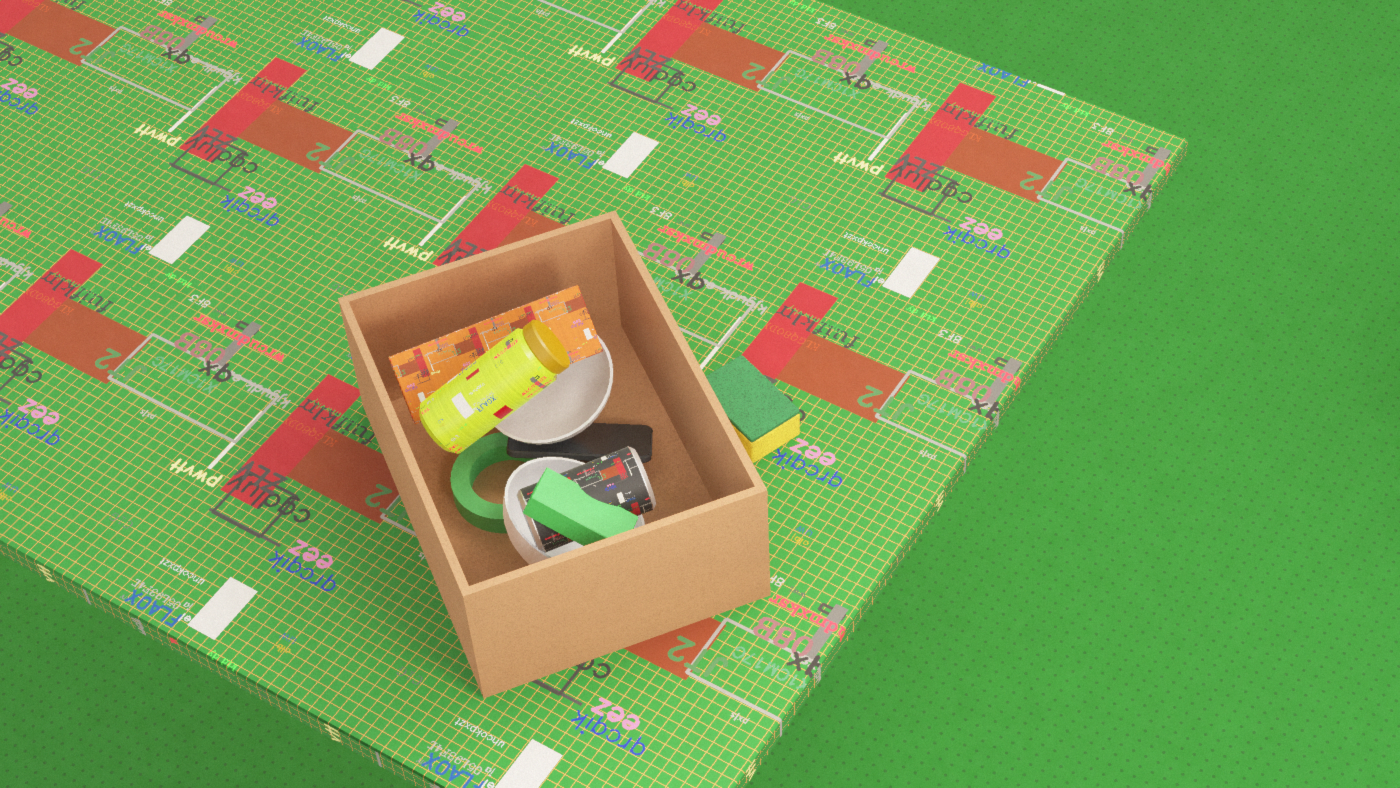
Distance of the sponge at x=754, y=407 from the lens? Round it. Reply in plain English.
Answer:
I'd estimate 245 cm.
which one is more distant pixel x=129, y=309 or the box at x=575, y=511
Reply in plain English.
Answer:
Pixel x=129, y=309, it's more distant.
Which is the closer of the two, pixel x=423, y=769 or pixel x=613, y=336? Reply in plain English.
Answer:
Pixel x=423, y=769 is closer to the camera.
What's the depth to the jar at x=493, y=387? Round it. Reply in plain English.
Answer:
I'd say 228 cm.
